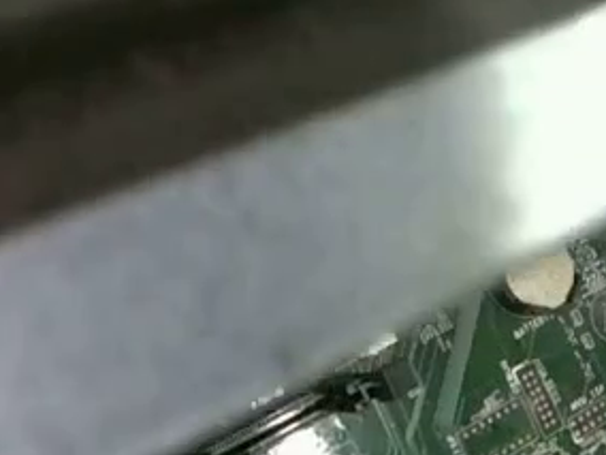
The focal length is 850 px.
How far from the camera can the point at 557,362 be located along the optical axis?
0.710 feet

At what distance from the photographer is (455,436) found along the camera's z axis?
20.0cm

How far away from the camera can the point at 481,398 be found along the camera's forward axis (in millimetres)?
205

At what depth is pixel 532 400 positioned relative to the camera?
211mm

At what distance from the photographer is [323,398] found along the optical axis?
18.4 cm

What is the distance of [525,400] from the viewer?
0.690 ft

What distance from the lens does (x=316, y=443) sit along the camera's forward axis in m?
0.184

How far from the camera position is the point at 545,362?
0.704 ft
